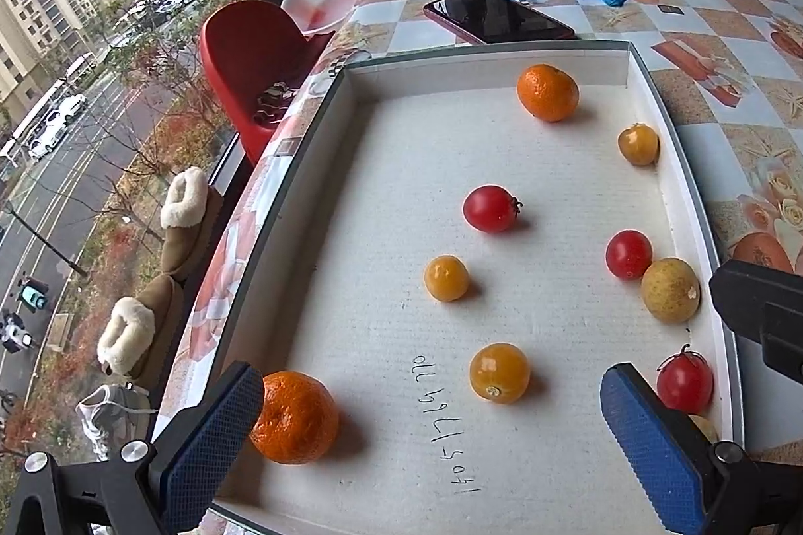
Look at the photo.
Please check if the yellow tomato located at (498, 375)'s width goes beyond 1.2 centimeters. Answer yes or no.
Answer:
Yes
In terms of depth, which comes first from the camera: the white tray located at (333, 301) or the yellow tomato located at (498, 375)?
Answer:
The yellow tomato
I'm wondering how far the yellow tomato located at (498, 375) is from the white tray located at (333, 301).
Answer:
4 inches
